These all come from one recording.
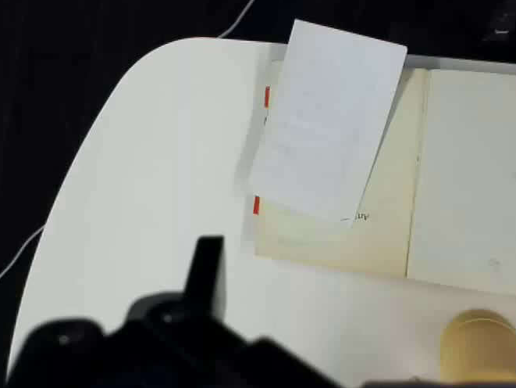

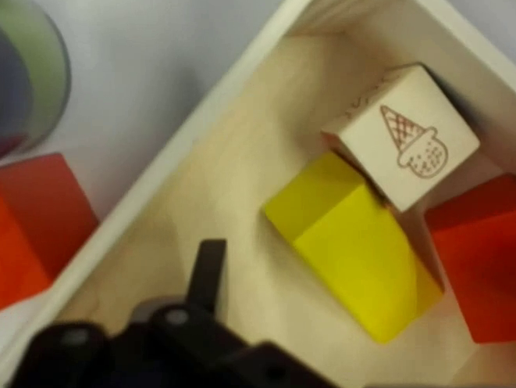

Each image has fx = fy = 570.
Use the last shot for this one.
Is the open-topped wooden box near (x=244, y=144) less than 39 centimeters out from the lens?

yes

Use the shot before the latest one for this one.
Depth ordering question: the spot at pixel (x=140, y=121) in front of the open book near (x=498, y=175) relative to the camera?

no

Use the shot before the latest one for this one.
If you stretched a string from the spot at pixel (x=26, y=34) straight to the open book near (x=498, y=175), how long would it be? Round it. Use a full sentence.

The distance from the spot at pixel (x=26, y=34) to the open book near (x=498, y=175) is 156 centimeters.

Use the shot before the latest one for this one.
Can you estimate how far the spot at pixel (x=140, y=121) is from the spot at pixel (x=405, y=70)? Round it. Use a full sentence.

The vector from the spot at pixel (x=405, y=70) to the spot at pixel (x=140, y=121) has a length of 35 centimeters.

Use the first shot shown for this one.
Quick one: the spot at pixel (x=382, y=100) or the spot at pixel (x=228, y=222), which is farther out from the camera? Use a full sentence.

Between the spot at pixel (x=228, y=222) and the spot at pixel (x=382, y=100), the greater distance from the camera belongs to the spot at pixel (x=228, y=222).

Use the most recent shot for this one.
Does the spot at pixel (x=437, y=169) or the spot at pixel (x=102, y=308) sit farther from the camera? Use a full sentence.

Of the spot at pixel (x=437, y=169) and the spot at pixel (x=102, y=308), the one farther from the camera is the spot at pixel (x=102, y=308).

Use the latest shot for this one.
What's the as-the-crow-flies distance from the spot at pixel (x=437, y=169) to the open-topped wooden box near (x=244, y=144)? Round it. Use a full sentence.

The segment joining the spot at pixel (x=437, y=169) and the open-topped wooden box near (x=244, y=144) has a length of 6 centimeters.

